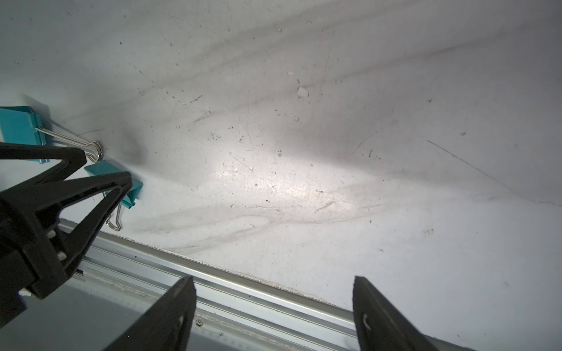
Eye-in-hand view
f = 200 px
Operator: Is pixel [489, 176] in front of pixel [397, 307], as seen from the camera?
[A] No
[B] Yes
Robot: B
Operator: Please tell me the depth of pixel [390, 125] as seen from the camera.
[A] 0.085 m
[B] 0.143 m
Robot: B
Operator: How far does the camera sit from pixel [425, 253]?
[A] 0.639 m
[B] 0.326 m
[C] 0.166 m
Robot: C
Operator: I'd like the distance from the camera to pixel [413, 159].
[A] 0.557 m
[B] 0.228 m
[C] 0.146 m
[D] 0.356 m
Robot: C
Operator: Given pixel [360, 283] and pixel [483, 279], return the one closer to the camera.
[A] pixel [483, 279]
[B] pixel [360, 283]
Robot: B
